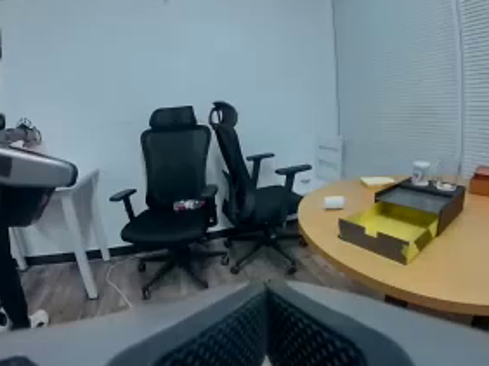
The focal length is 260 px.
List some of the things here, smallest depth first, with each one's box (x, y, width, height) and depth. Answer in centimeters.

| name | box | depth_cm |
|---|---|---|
| yellow and black box | [338, 180, 128, 84] | 70.3 |
| black office chair | [210, 101, 102, 173] | 166.8 |
| white table | [10, 168, 101, 130] | 177.3 |
| black office chair | [111, 106, 116, 194] | 181.3 |

